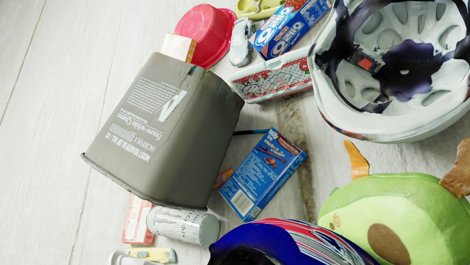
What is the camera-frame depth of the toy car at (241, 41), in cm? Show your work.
Edges: (245, 16), (238, 67)
Actual size across the view ~ 11.6 cm
Size in the image = sqrt((245 - 238)**2 + (67 - 16)**2) = 51 px
Focal length ~ 340 px
Distance from the camera = focal length * actual size / size in the image = 340 * 11.6 / 51 = 77.3 cm
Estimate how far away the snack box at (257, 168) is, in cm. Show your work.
Edges: (291, 141), (233, 209)
Actual size across the view ~ 15.9 cm
Size in the image = sqrt((291 - 233)**2 + (209 - 141)**2) = 89 px
Distance from the camera = focal length * actual size / size in the image = 340 * 15.9 / 89 = 60.7 cm
